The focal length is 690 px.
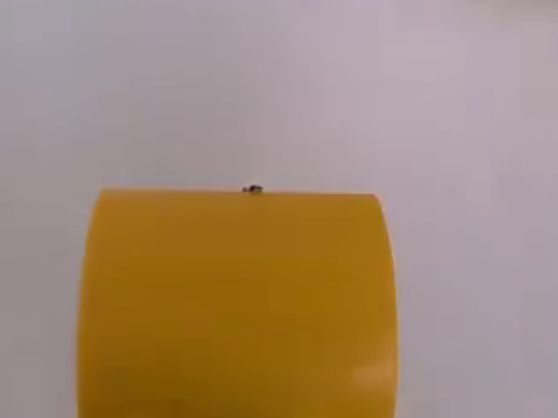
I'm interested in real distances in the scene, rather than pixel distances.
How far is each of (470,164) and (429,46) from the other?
0.03m

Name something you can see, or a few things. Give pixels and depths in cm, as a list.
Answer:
- yellow block (237,311): 7.2 cm

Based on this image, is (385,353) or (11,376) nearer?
(385,353)

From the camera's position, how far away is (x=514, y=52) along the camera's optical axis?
0.15 meters

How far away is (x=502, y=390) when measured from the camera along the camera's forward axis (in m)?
0.17

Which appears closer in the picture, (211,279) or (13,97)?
(211,279)

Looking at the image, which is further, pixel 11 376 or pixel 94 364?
pixel 11 376

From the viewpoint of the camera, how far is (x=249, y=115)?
0.15 meters

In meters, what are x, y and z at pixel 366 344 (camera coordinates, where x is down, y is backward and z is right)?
(0.014, -0.073, 0.009)

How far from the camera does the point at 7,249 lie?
0.15 metres

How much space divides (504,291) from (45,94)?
0.11 m

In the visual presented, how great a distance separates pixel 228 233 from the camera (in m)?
0.08

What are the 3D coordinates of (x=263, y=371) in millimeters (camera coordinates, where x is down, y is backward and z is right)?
(17, -71, -2)

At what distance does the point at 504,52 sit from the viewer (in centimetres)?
14.8

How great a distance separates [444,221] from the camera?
157 mm

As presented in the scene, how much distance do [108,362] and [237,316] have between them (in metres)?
0.01

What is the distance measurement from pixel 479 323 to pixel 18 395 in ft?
0.37

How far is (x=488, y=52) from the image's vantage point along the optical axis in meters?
0.15
